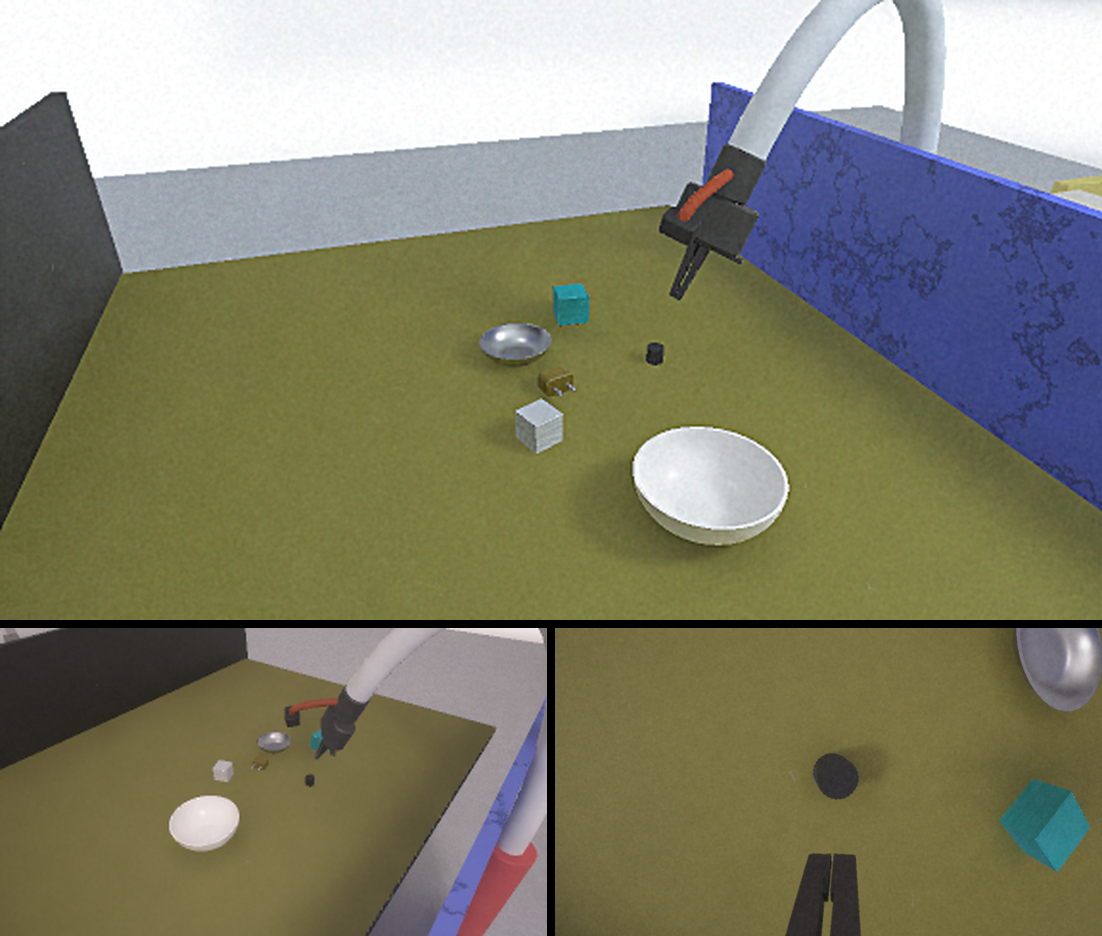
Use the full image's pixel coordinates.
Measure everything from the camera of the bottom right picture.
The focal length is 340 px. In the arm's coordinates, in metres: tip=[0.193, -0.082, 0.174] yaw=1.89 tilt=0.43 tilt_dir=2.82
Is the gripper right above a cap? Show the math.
Cap: pixel (834, 776)
Going straight down, the gripper lands at: (804, 791)
Offset right in the image ≈ 0.015 m
Offset up in the image ≈ 0.012 m
Image right, in the arm's axes = (cos(yaw), sin(yaw)) = (cos(1.89), sin(1.89)) = (-0.314, 0.949)
Image up, in the arm's axes = (-sin(yaw), cos(yaw)) = (-0.949, -0.314)
Move = offset right * image right + offset up * image up = 0.015 * (-0.314, 0.949) + 0.012 * (-0.949, -0.314) = (-0.016, 0.010) m
New position = tip + move = (0.193, -0.082) + (-0.016, 0.010) = (0.177, -0.072) m
Distance to move = sqrt((-0.016)^2 + 0.010^2) = 0.019 m
Lined up (within 0.02 m)? 0.019 < 0.02, so yes
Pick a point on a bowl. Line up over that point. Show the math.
Bowl: pixel (1058, 646)
Going straight down, the gripper lands at: (804, 791)
Offset right in the image ≈ 0.191 m
Offset up in the image ≈ 0.103 m
Image right, in the arm's axes = (cos(yaw), sin(yaw)) = (cos(1.89), sin(1.89)) = (-0.314, 0.949)
Image up, in the arm's axes = (-sin(yaw), cos(yaw)) = (-0.949, -0.314)
Move = offset right * image right + offset up * image up = 0.191 * (-0.314, 0.949) + 0.103 * (-0.949, -0.314) = (-0.158, 0.149) m
New position = tip + move = (0.193, -0.082) + (-0.158, 0.149) = (0.035, 0.067) m
Distance to move = sqrt((-0.158)^2 + 0.149^2) = 0.217 m
Lined up to begin with (within 0.02 m)? 0.217 >= 0.02, so no
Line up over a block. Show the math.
Block: pixel (1046, 823)
Going straight down, the gripper lands at: (804, 791)
Offset right in the image ≈ 0.151 m
Offset up in the image ≈ -0.022 m
Image right, in the arm's axes = (cos(yaw), sin(yaw)) = (cos(1.89), sin(1.89)) = (-0.314, 0.949)
Image up, in the arm's axes = (-sin(yaw), cos(yaw)) = (-0.949, -0.314)
Move = offset right * image right + offset up * image up = 0.151 * (-0.314, 0.949) + (-0.022) * (-0.949, -0.314) = (-0.027, 0.150) m
New position = tip + move = (0.193, -0.082) + (-0.027, 0.150) = (0.166, 0.068) m
Distance to move = sqrt((-0.027)^2 + 0.150^2) = 0.152 m
Lined up to begin with (within 0.02 m)? 0.152 >= 0.02, so no
